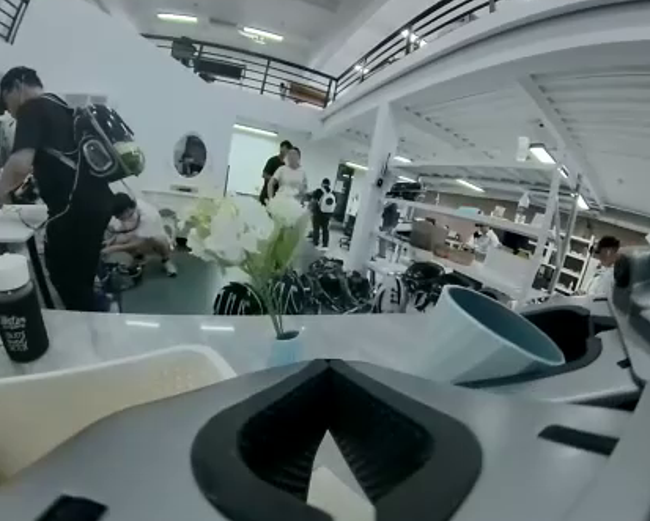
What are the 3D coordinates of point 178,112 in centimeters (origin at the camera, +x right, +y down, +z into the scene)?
(-187.4, -186.8, 242.3)

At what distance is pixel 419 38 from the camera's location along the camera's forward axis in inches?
85.80

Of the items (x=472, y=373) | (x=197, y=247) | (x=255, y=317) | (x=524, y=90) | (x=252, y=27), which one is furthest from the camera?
(x=252, y=27)

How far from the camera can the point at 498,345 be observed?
0.09m

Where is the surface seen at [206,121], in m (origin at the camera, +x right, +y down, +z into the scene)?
(-1.557, -1.808, 2.642)

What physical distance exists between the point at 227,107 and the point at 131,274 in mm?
2428

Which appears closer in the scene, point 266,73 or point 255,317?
point 255,317

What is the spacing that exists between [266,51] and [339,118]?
2.27 m

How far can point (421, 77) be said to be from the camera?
78.39 inches

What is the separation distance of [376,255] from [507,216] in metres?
1.76

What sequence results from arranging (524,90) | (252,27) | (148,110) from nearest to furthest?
(524,90), (148,110), (252,27)

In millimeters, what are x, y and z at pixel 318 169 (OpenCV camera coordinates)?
(-142, -2076, 5164)

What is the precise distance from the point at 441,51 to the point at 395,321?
2477mm

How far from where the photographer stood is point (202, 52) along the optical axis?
3156mm

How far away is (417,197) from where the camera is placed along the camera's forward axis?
8.027ft

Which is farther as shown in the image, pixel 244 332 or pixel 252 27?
pixel 252 27

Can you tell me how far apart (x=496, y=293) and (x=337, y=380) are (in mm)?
2030

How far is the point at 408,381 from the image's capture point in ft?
0.27

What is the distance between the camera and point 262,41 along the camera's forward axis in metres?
3.65

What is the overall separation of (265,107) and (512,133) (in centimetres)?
416.0

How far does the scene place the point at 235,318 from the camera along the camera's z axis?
1.712 ft

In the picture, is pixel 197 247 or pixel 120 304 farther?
pixel 120 304

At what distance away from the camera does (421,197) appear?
7.997ft
